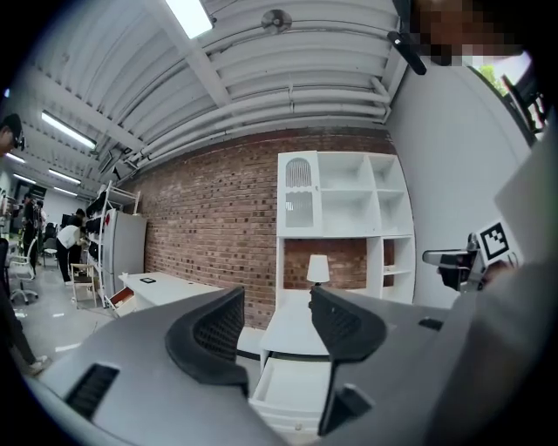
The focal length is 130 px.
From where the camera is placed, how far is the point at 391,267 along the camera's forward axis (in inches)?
32.16

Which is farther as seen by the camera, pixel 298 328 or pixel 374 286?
pixel 374 286

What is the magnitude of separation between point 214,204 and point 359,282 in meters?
1.657

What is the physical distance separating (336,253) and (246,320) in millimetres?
1087

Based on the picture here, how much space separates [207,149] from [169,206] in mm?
988

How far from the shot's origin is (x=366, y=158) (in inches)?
34.04

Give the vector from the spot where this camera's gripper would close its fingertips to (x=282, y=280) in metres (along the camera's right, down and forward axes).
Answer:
(0.020, 0.409, 0.869)

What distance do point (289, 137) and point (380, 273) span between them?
5.231 feet

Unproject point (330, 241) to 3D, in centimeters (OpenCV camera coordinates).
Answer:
(45.8, 17.3, 110.0)

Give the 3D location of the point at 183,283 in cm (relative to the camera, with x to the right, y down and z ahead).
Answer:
(-104.0, 67.7, 118.4)

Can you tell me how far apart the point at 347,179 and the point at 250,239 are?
106.4cm

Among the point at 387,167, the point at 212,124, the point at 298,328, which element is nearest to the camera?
the point at 298,328

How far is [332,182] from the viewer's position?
111.6cm

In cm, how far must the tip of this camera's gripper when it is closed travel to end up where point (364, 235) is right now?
86.9

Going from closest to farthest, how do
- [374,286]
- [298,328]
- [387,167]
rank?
[298,328] < [374,286] < [387,167]

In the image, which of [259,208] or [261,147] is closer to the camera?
[259,208]

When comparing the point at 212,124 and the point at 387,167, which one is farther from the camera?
the point at 212,124

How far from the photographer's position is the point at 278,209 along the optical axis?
0.896 meters

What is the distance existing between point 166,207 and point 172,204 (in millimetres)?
150

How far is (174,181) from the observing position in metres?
1.630

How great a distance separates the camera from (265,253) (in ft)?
3.908

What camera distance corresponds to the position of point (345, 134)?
49.69 inches

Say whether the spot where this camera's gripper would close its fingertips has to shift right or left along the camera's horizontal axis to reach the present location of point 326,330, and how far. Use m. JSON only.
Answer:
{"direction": "right", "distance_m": 0.024}

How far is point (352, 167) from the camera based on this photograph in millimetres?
1058

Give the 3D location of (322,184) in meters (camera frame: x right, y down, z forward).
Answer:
(0.392, -0.341, 1.128)

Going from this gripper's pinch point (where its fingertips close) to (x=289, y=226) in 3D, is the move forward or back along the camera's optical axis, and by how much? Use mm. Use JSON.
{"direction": "forward", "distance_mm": 757}

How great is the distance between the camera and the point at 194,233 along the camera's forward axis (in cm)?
139.2
